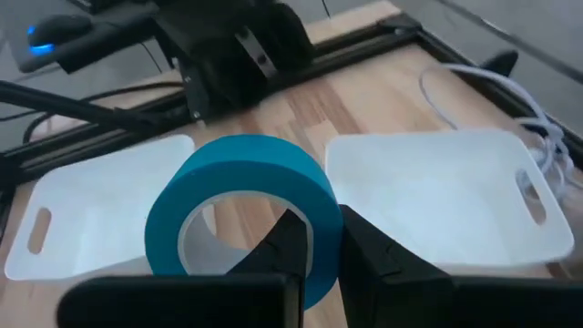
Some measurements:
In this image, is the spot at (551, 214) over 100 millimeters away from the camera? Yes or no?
Yes.
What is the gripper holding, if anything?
The gripper is holding a roll of teal-blue tape.
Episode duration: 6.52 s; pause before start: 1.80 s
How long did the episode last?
6.52 s
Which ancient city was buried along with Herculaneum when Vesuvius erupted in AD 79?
Pompeii
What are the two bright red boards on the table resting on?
The boards are white, not red; they rest on a wooden surface.
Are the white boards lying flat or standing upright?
Lying flat
